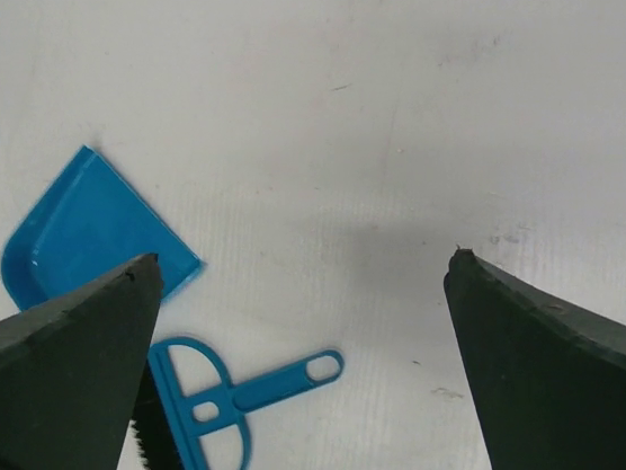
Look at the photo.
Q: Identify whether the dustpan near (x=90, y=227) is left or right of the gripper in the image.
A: Left.
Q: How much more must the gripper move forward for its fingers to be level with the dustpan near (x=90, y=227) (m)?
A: Approximately 0.131 m.
